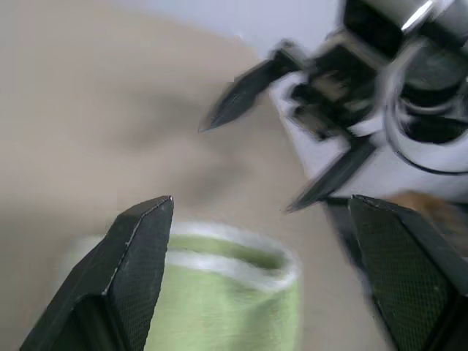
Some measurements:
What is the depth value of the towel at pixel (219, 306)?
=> approx. 7.6 inches
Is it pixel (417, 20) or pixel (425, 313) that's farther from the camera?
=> pixel (417, 20)
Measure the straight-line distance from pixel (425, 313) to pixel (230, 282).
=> approx. 6.2 inches
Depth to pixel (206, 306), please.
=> approx. 7.5 inches
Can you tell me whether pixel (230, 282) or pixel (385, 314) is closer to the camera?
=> pixel (385, 314)
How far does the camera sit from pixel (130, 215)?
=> approx. 3.1 inches
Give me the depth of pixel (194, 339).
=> approx. 6.9 inches
